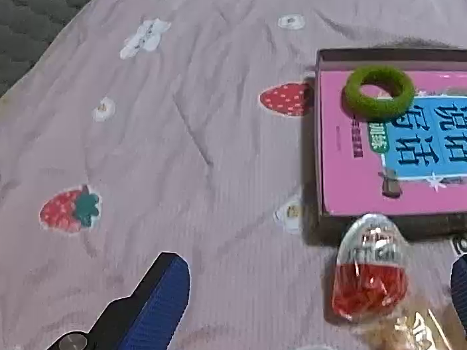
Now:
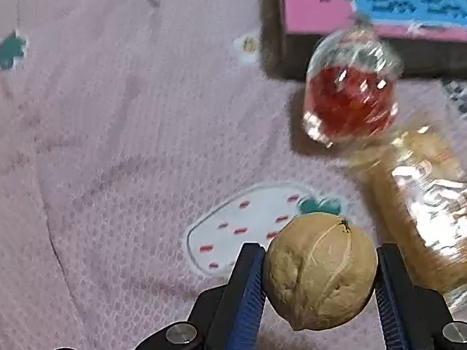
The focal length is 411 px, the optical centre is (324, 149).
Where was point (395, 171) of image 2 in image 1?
[398, 346]
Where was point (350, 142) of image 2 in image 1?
[369, 316]
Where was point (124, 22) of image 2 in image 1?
[184, 182]
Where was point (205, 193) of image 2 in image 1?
out of view
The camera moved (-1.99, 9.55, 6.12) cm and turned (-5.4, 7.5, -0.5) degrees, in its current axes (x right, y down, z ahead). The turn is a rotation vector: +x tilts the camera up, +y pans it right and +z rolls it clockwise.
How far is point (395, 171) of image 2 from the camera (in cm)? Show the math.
Match in image 1: (398, 346)
Lens distortion: too large to triangulate
Estimated depth ≈ 19.2 cm
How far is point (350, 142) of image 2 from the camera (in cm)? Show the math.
Match in image 1: (369, 316)
Lens distortion: too large to triangulate
Estimated depth ≈ 21.7 cm
